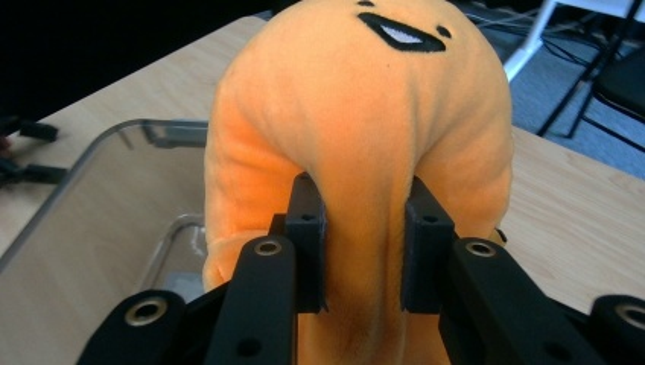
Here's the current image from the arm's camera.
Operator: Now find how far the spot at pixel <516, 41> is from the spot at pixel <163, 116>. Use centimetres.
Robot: ~174.6 cm.
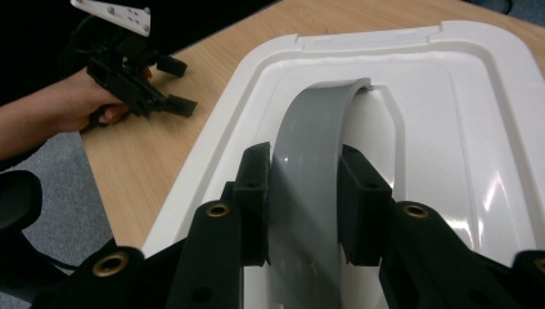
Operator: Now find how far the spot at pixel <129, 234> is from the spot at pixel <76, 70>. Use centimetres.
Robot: ~21.5 cm.
